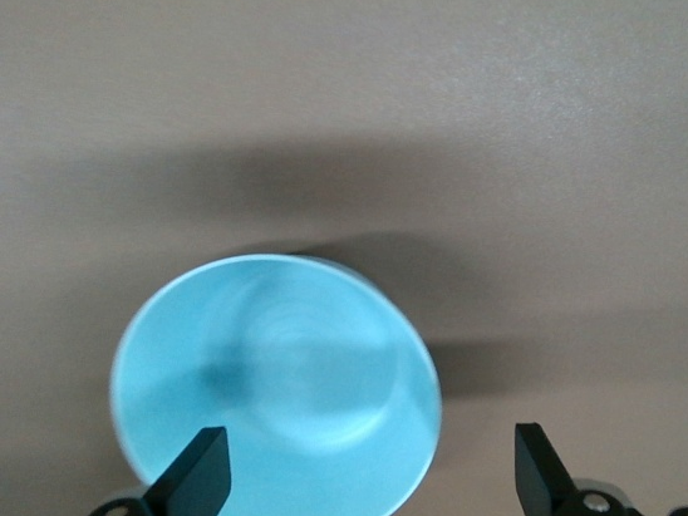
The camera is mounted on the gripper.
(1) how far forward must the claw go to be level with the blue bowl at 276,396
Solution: 55mm
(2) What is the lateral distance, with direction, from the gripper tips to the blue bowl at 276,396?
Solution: Left 47mm
